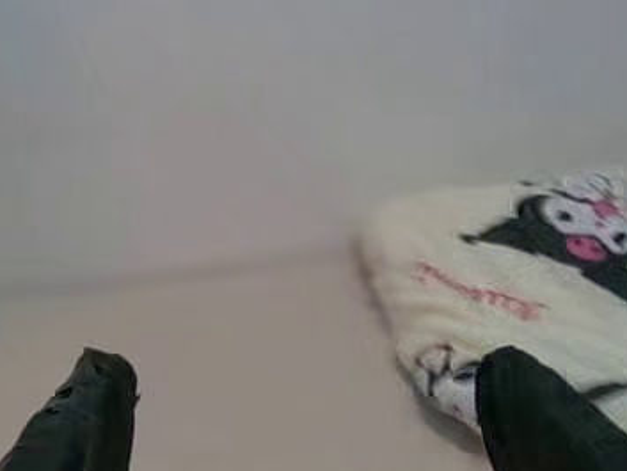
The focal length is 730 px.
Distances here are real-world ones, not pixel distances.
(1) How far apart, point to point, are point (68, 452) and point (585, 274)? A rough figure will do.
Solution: 87cm.
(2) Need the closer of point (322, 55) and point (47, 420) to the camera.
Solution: Point (47, 420).
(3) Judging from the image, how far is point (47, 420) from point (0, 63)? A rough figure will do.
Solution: 92cm.
